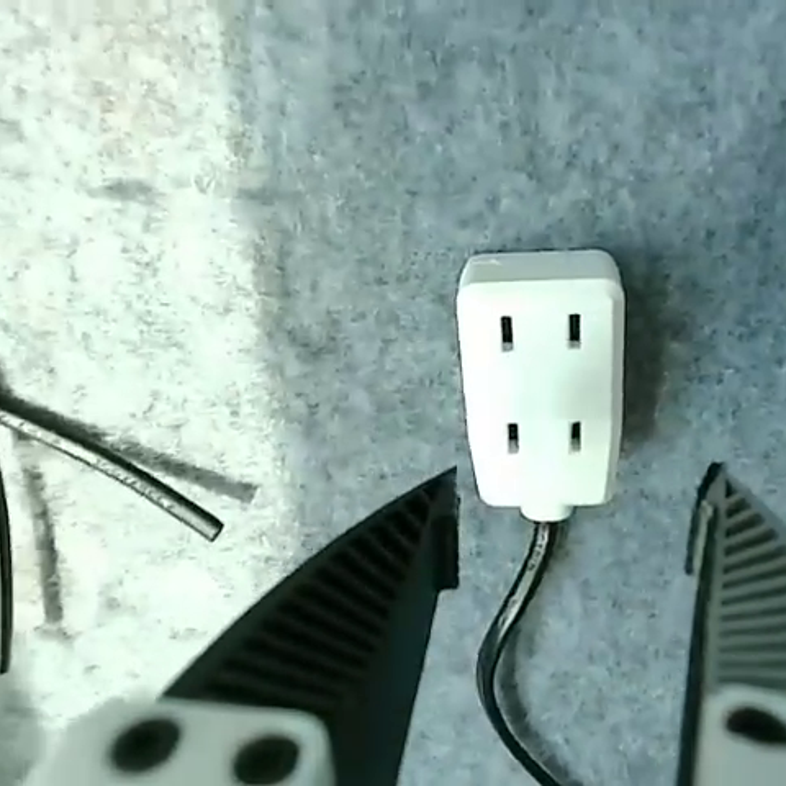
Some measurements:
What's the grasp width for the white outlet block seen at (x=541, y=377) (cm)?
3.0
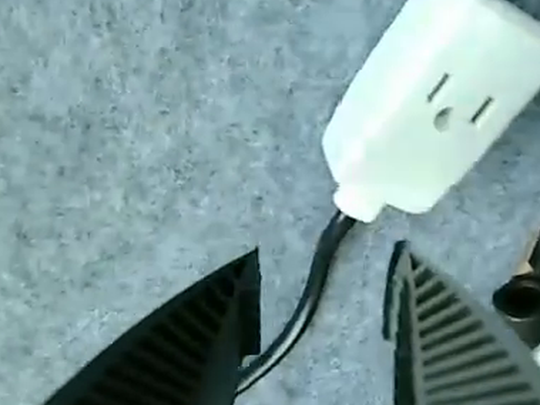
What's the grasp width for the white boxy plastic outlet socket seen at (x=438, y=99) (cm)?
3.2
